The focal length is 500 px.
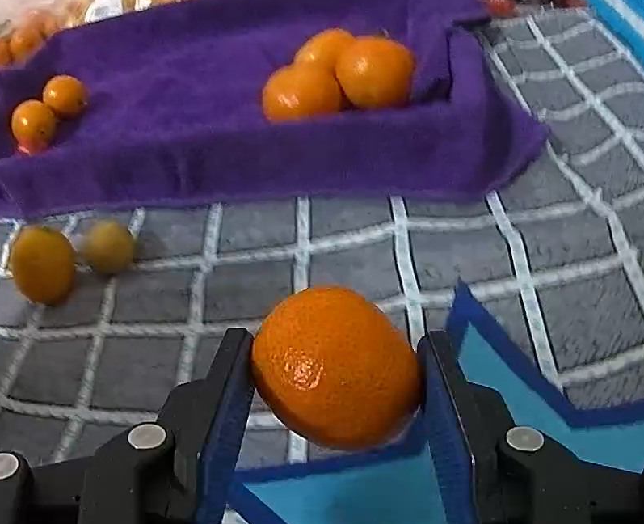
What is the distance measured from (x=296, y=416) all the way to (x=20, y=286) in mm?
162

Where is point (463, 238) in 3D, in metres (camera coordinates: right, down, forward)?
(0.056, -0.009, 0.191)

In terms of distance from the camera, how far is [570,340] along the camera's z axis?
0.512 feet

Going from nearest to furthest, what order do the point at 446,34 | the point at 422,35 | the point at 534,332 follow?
1. the point at 534,332
2. the point at 446,34
3. the point at 422,35

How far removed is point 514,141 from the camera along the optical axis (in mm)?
217

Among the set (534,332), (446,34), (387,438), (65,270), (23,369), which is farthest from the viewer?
(446,34)

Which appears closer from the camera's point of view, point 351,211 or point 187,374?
point 187,374

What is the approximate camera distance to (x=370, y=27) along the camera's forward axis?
1.084 ft

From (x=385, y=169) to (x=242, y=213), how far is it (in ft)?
0.23

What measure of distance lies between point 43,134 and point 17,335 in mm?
155

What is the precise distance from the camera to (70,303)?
0.21 meters

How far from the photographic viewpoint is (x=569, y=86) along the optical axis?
0.835ft

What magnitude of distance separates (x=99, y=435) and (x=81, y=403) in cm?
1.8

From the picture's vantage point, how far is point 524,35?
29.6 centimetres

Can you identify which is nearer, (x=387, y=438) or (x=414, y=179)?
(x=387, y=438)

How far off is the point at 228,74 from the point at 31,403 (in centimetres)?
24.1

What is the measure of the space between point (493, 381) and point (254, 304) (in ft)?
0.31

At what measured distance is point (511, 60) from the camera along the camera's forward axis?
28.3cm

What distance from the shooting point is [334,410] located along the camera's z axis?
0.10m

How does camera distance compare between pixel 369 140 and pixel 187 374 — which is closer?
pixel 187 374

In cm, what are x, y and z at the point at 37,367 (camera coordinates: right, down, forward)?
(-12.1, 4.7, 18.6)

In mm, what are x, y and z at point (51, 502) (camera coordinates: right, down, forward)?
(-45, 41, 67)

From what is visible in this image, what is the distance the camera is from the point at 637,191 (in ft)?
0.61
